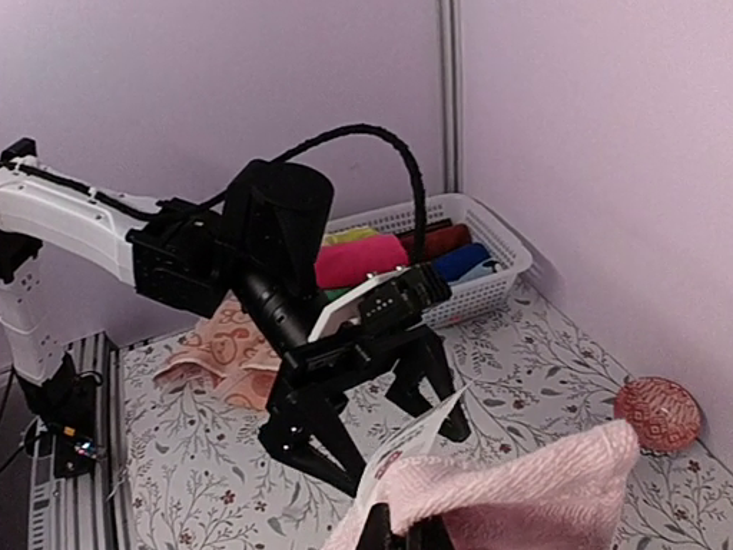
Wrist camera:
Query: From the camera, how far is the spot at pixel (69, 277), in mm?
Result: The depth is 763 mm.
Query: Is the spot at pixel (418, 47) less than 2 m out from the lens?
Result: Yes.
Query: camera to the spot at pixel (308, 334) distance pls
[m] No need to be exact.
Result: Somewhere near 0.33 m.
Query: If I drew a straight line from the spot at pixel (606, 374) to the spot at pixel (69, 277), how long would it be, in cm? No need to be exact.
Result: approx 90 cm
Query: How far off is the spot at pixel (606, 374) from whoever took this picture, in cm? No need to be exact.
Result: Its depth is about 64 cm.
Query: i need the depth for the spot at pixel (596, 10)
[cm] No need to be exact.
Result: Roughly 49 cm.
